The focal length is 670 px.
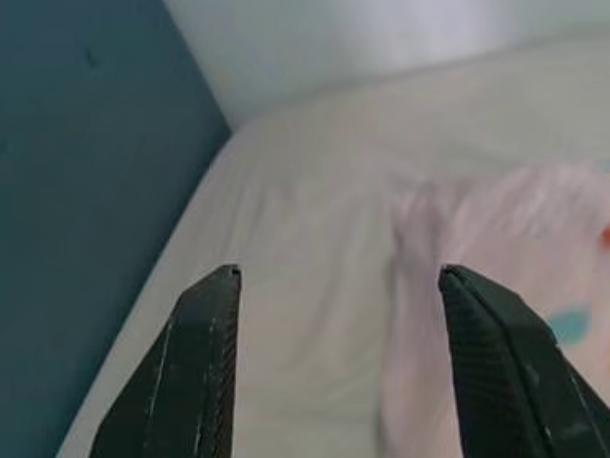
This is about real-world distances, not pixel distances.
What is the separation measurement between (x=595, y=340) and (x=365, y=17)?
73.1 centimetres

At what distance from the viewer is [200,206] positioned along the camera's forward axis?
97.3 centimetres

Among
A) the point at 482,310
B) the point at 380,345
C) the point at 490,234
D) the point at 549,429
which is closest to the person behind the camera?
the point at 549,429

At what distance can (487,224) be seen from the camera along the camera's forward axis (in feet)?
1.682

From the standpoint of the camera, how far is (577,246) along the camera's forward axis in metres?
0.425

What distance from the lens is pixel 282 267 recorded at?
806 mm

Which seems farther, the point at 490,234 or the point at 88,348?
the point at 88,348

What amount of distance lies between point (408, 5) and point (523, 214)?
1.888 feet

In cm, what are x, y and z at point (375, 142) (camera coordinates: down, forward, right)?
(-11.9, 92.0, 9.5)

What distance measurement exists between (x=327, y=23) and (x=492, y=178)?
21.38 inches

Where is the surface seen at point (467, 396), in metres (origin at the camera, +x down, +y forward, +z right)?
(0.024, 0.100, 0.024)

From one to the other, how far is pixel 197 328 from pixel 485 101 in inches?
33.84

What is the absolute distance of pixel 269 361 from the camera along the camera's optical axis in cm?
69.5

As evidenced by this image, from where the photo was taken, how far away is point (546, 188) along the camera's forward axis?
501 mm

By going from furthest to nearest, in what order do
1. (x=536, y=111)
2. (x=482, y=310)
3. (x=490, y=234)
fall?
(x=536, y=111) → (x=490, y=234) → (x=482, y=310)

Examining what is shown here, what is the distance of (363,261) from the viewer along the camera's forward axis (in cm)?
76.3

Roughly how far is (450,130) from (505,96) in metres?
0.087

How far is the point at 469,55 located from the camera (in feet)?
3.266

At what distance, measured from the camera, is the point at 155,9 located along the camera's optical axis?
102.2 centimetres

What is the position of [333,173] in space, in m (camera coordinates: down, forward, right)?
(-0.074, 0.904, 0.038)

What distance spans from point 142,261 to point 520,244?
582 mm

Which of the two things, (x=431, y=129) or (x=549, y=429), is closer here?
(x=549, y=429)

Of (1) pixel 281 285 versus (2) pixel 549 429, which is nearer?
(2) pixel 549 429
